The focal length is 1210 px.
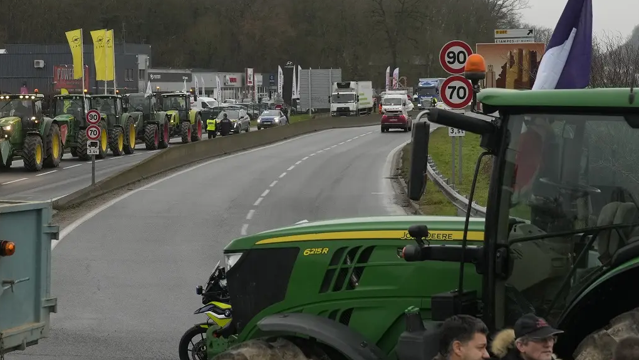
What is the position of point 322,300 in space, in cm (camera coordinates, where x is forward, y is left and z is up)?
(728, -2, -73)

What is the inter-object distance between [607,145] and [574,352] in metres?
1.12

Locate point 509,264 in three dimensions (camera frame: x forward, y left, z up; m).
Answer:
(6.82, -1.05, -0.47)

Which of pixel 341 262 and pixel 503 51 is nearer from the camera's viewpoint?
pixel 341 262

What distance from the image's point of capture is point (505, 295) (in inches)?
270

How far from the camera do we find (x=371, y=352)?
681 cm

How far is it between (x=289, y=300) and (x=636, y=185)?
2155 mm

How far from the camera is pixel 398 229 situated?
7.34 m

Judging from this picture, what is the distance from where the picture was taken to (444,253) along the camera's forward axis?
276 inches

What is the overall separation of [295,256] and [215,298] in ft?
13.2

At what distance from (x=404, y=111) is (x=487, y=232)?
63.0 m

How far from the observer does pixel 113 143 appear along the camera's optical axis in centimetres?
5067

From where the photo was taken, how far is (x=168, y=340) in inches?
570

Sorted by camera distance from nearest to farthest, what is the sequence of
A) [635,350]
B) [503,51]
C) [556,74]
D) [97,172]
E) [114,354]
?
[635,350], [556,74], [114,354], [503,51], [97,172]

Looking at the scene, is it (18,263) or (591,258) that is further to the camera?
(18,263)

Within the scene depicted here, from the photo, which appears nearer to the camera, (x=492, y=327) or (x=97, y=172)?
(x=492, y=327)

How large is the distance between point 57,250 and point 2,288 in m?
14.8

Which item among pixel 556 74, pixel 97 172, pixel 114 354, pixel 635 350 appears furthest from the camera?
pixel 97 172

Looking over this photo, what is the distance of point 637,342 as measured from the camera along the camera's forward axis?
519 cm

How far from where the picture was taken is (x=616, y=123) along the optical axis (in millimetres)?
6604

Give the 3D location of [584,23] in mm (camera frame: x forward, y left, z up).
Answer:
(9799, -2086, 1230)

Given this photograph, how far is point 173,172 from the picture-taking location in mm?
40489

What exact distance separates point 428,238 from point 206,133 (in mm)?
63984
